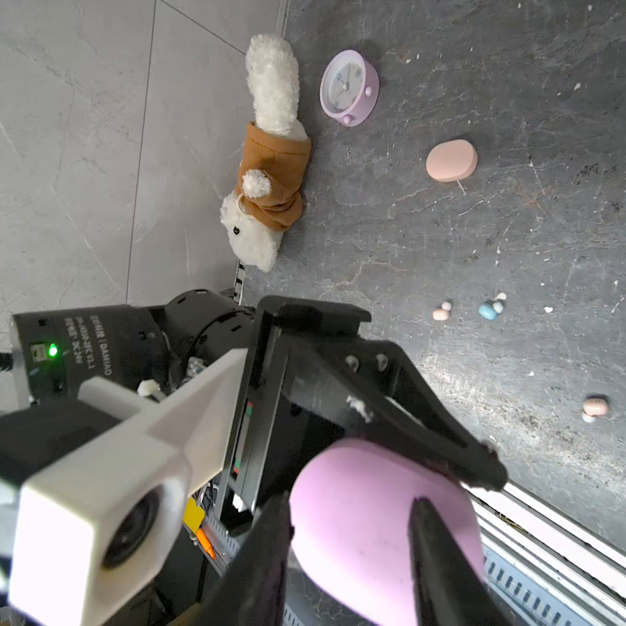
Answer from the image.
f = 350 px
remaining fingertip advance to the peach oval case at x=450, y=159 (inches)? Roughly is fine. Something like 16 in.
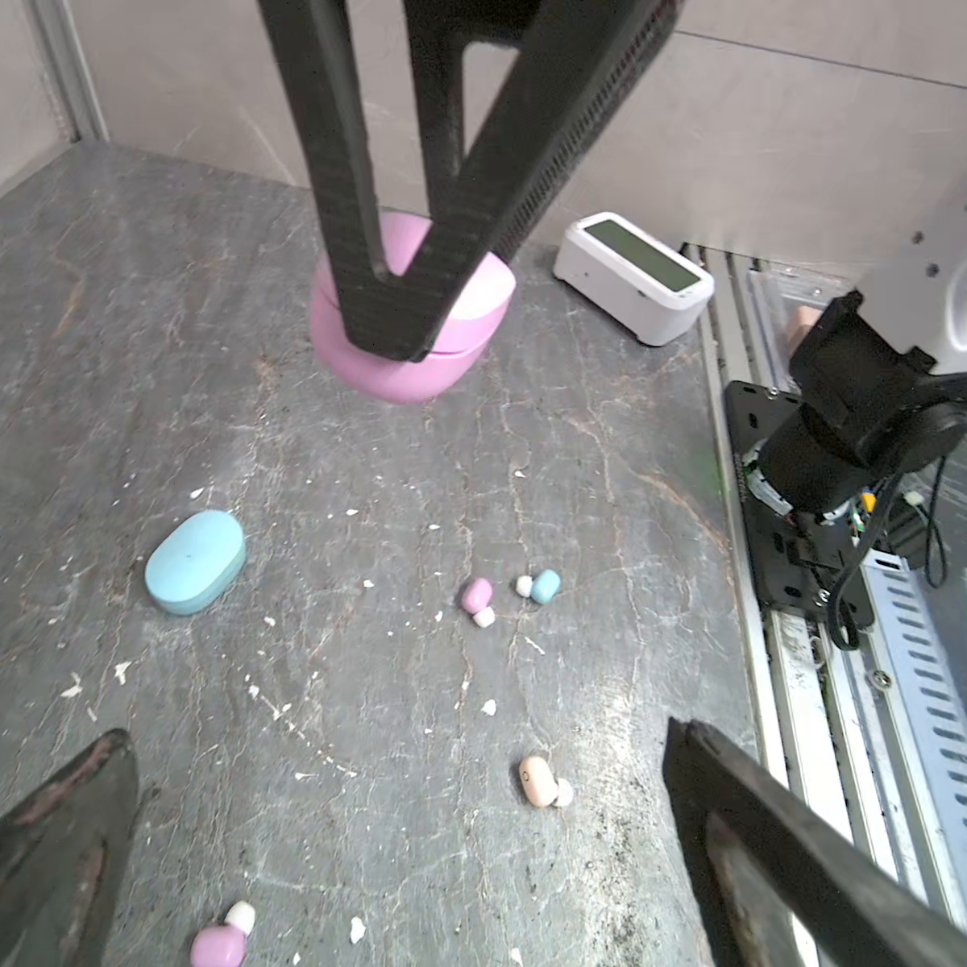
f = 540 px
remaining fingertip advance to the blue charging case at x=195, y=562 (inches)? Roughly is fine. Something like 7 in.
